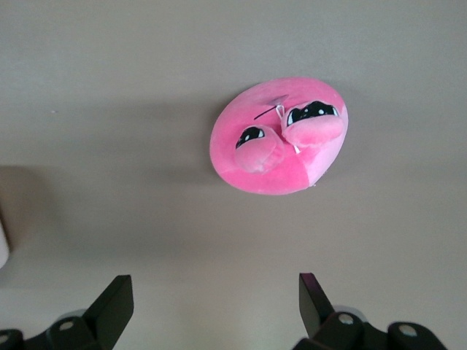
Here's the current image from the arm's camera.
On which side, left or right, of the fingers is the toy at (x=278, y=136)?

right

The toy at (x=278, y=136): does the gripper go up or down in its camera picture to point straight at it?

up

What is the remaining forward travel for the fingers to reach the toy at (x=278, y=136) in millimeters? Number only.

130

